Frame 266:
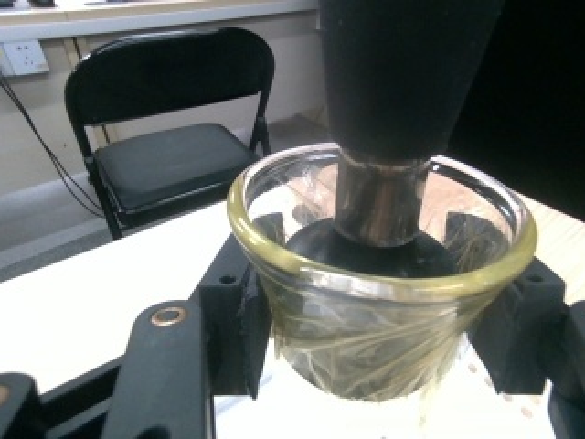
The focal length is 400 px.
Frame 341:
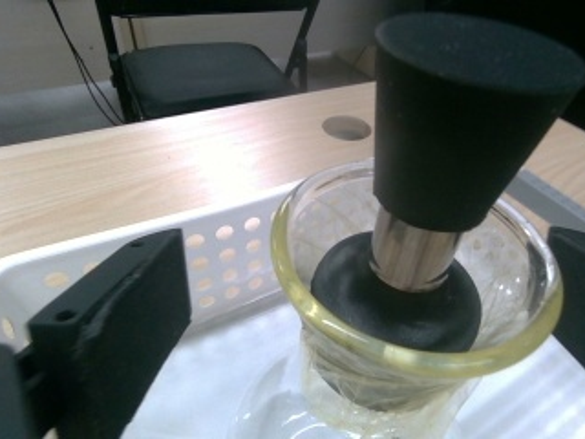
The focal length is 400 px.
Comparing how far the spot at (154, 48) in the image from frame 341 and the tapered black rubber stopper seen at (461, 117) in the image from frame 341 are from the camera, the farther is the spot at (154, 48) in the image from frame 341.
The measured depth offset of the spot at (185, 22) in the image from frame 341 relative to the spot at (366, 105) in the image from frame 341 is 90.7 centimetres.
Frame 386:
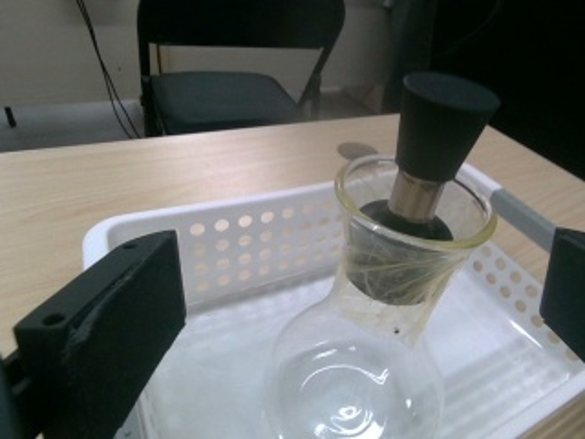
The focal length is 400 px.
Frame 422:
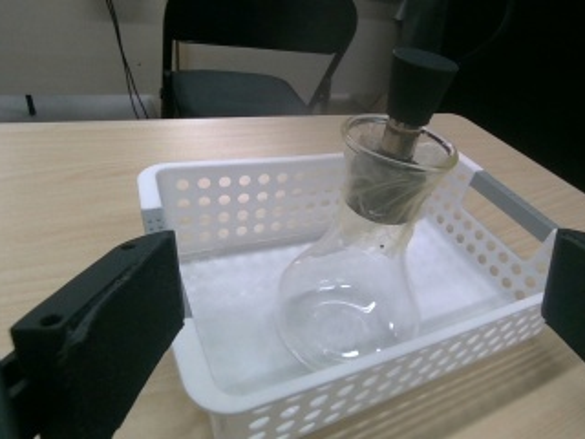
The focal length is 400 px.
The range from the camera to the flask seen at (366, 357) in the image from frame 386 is 14.8 centimetres.
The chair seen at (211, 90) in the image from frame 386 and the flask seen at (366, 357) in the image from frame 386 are 106.4 centimetres apart.
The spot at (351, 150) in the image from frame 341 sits 36.7 centimetres from the camera.
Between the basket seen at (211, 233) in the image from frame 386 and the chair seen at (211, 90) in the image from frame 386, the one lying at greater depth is the chair.
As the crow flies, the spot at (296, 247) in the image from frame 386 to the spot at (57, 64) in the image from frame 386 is 135.6 centimetres.
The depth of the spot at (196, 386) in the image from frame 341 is 19.7 centimetres.
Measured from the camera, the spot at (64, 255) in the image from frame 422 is 29.1 centimetres away.
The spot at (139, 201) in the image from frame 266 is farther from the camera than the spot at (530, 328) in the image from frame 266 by 87.7 centimetres.
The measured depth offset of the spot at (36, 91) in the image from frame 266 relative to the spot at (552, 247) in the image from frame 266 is 84.4 centimetres.
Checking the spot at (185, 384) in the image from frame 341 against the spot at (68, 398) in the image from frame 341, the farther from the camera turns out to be the spot at (185, 384) in the image from frame 341.
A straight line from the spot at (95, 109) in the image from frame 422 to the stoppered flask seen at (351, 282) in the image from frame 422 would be 194.6 centimetres long.
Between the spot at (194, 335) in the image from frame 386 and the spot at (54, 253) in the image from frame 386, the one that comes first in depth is the spot at (194, 335) in the image from frame 386.
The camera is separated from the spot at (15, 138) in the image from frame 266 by 127.9 centimetres.
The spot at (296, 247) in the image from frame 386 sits 27.4 centimetres from the camera.
